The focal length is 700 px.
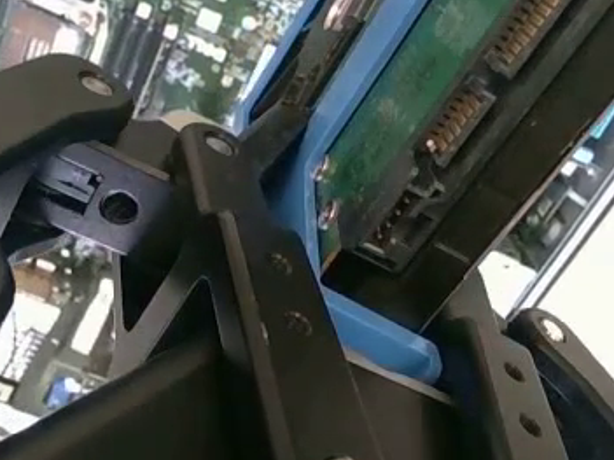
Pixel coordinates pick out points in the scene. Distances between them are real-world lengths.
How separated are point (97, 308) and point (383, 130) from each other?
17.20 inches

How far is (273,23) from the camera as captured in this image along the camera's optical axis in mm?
455

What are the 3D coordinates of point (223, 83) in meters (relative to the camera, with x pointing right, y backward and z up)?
(-0.058, -0.474, 0.102)

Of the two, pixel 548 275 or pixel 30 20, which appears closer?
pixel 548 275

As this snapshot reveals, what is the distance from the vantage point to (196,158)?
10.9cm

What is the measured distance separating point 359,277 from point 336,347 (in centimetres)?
3.2

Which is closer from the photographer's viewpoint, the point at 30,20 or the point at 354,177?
the point at 354,177

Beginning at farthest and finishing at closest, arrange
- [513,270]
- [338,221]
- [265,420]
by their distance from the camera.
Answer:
[513,270] > [338,221] > [265,420]

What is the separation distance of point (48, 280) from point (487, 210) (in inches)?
18.83

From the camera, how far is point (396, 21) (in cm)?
12.4

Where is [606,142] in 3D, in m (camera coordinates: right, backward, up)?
(0.150, -0.344, 0.044)

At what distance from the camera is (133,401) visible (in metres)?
0.07

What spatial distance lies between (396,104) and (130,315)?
0.182 feet

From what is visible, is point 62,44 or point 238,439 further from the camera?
point 62,44

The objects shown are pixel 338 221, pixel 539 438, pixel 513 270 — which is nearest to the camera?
pixel 539 438

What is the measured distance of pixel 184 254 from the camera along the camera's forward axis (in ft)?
0.33

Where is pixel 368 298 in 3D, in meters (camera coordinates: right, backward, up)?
(0.010, -0.115, -0.011)

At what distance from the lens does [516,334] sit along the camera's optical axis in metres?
0.12

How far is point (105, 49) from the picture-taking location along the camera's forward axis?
0.46 meters

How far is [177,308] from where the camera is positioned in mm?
96

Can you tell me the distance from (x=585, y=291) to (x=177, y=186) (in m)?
0.55

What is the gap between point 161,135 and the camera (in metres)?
0.12

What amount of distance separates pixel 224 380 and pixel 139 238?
40 mm
